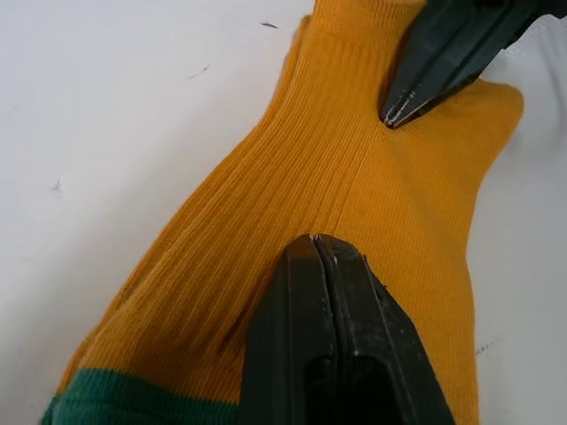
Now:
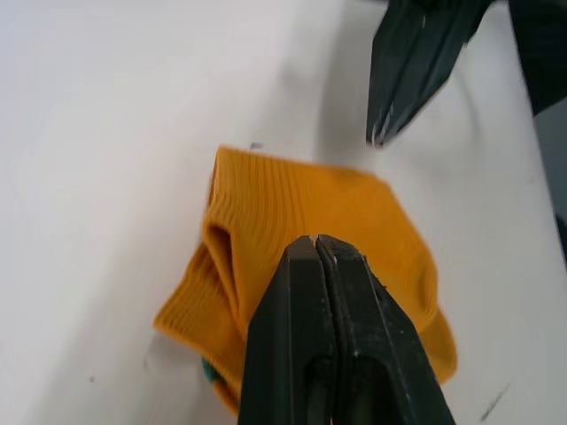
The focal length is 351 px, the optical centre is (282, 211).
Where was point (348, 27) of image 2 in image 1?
out of view
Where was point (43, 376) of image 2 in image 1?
out of view
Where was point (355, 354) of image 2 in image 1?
on the gripper
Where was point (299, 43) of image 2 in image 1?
out of view
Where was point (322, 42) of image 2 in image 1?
out of view
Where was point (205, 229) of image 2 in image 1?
moved
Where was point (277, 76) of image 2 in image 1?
out of view
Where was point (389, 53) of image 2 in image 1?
moved
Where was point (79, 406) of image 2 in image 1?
out of view
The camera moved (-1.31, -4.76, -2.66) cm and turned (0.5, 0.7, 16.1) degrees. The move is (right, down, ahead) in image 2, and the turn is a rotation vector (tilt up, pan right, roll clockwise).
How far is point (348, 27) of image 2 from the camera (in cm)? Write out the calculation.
Same point in image 1: out of view, so can't triangulate
Depth ~ 25.1 cm
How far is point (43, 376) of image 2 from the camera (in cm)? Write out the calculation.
Same point in image 1: out of view, so can't triangulate
Depth ~ 11.5 cm
